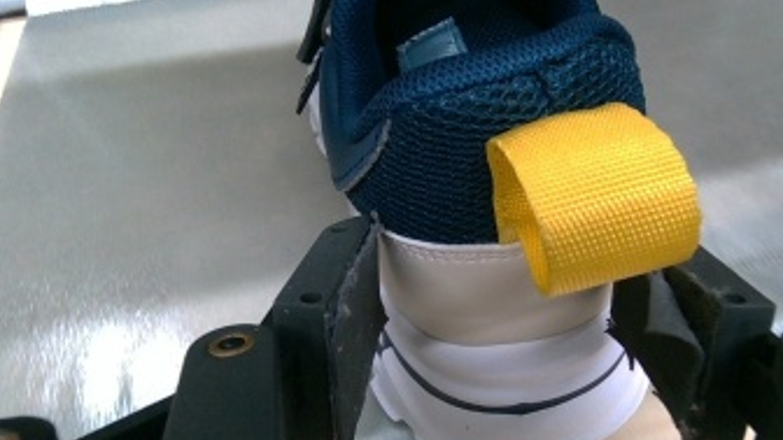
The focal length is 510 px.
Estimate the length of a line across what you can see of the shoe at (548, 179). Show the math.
True size ≈ 5.3 cm
Edges: (381, 222), (672, 148)
Apparent size = sqrt((672 - 381)^2 + (222 - 148)^2) = 300 px
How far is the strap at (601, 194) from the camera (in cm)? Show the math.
True size ≈ 3.1 cm
Edges: (497, 221), (687, 172)
Apparent size = sqrt((687 - 497)^2 + (221 - 172)^2) = 196 px
Distance from the camera = focal length * true size / apparent size = 510 * 3.1 / 196 = 8.1 cm
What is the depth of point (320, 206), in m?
0.19
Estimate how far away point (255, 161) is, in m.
0.20
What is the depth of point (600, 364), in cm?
11.0
